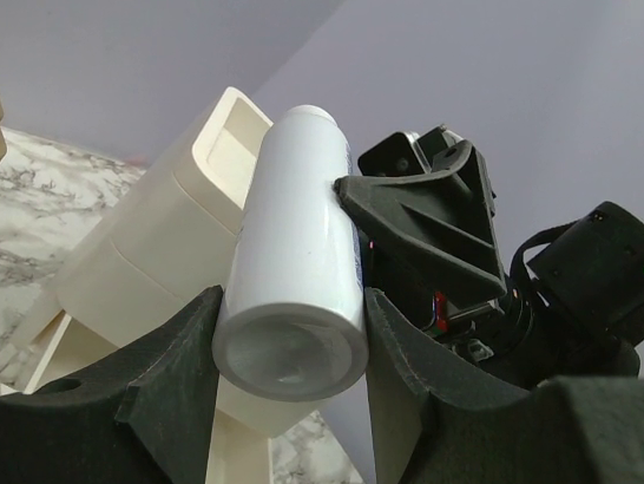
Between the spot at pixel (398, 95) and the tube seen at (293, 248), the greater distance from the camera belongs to the spot at pixel (398, 95).
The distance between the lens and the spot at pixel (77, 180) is 656 mm.
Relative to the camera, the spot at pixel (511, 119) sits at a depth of 688 mm.
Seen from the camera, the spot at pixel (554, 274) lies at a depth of 268 mm.
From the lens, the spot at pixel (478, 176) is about 232 mm away.
